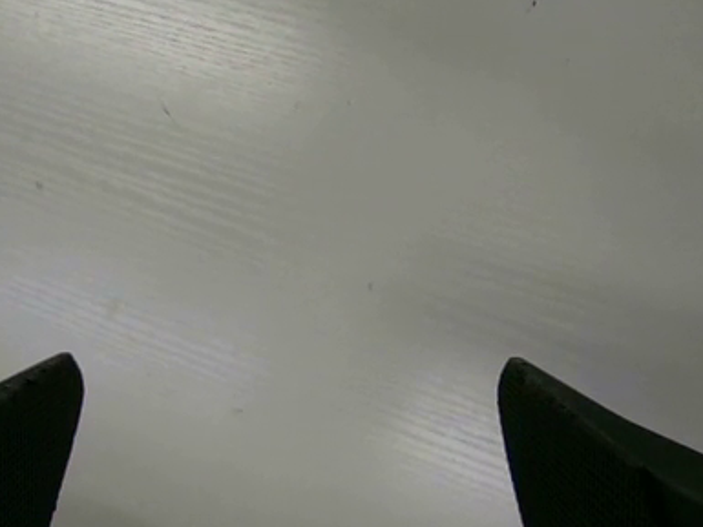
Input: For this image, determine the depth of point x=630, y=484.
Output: Around 0.087 m.
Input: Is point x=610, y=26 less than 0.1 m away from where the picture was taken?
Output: No.
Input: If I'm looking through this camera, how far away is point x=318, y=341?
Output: Around 0.326 m.
